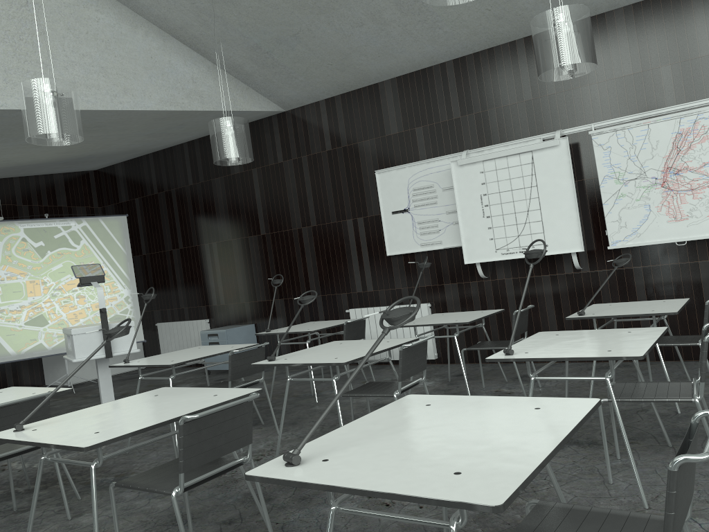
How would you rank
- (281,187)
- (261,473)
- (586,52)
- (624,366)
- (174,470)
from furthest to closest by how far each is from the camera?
(281,187)
(624,366)
(586,52)
(174,470)
(261,473)

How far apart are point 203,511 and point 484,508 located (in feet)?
7.75

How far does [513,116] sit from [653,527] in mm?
5203

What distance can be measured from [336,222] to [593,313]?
148 inches

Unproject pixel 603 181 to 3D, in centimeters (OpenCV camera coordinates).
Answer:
(229, -78, 566)

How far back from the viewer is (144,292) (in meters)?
9.53

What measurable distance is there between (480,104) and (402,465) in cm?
549

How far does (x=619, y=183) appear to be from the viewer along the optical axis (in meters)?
5.59

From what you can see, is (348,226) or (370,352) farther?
(348,226)

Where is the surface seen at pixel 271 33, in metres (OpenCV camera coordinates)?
(-0.85, -2.38, 6.29)

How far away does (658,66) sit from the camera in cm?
550

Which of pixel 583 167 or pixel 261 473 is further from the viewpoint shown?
pixel 583 167

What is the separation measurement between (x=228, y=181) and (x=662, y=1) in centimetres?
549

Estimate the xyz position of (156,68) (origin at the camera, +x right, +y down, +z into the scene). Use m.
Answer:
(-1.99, -1.98, 6.17)

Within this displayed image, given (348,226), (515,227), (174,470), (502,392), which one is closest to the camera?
(174,470)

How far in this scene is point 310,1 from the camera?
580cm

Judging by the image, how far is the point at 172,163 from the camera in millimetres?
9007

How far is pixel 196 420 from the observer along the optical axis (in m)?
2.27

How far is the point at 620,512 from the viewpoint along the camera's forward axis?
168 cm

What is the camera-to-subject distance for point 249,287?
8313 mm

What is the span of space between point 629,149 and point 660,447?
306 cm

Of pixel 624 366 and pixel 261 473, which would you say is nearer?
pixel 261 473

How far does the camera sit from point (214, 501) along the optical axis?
333 cm
